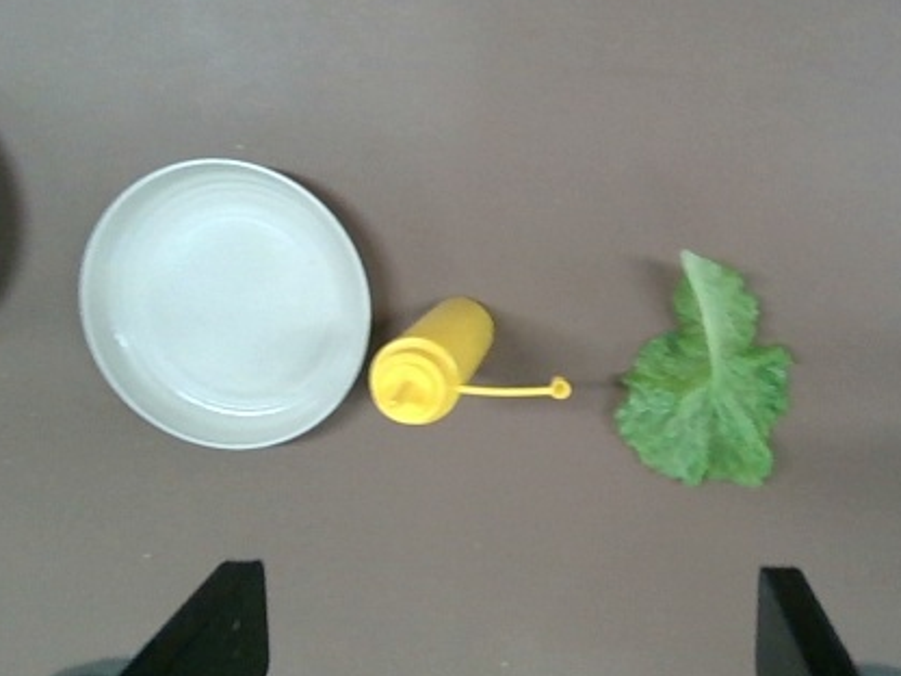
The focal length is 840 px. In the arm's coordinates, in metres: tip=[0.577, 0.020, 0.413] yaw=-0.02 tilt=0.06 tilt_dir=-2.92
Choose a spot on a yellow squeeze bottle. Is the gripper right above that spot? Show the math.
Yellow squeeze bottle: at (423, 369)
Going straight down, the gripper lands at: (587, 289)
Offset right in the picture: about -0.081 m
Offset up in the picture: about -0.020 m
Picture right, in the arm's axes = (cos(yaw), sin(yaw)) = (cos(-0.02), sin(-0.02)) = (1.000, -0.020)
Picture up, in the arm's axes = (-sin(yaw), cos(yaw)) = (0.020, 1.000)
Move = offset right * picture right + offset up * picture up = -0.081 * (1.000, -0.020) + (-0.020) * (0.020, 1.000) = (-0.081, -0.018) m
Goal = tip + move = (0.577, 0.020) + (-0.081, -0.018) = (0.496, 0.002) m
Length of the move = sqrt((-0.081)^2 + (-0.018)^2) = 0.083 m
Lined up (within 0.02 m)? 0.083 >= 0.02, so no
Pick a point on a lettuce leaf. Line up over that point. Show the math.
Lettuce leaf: at (707, 397)
Going straight down, the gripper lands at: (587, 289)
Offset right in the picture: about 0.079 m
Offset up in the picture: about -0.071 m
Picture right, in the arm's axes = (cos(yaw), sin(yaw)) = (cos(-0.02), sin(-0.02)) = (1.000, -0.020)
Picture up, in the arm's axes = (-sin(yaw), cos(yaw)) = (0.020, 1.000)
Move = offset right * picture right + offset up * picture up = 0.079 * (1.000, -0.020) + (-0.071) * (0.020, 1.000) = (0.078, -0.073) m
Goal = tip + move = (0.577, 0.020) + (0.078, -0.073) = (0.655, -0.053) m
Length of the move = sqrt(0.078^2 + (-0.073)^2) = 0.107 m
Lined up before moving (within 0.02 m)? 0.107 >= 0.02, so no
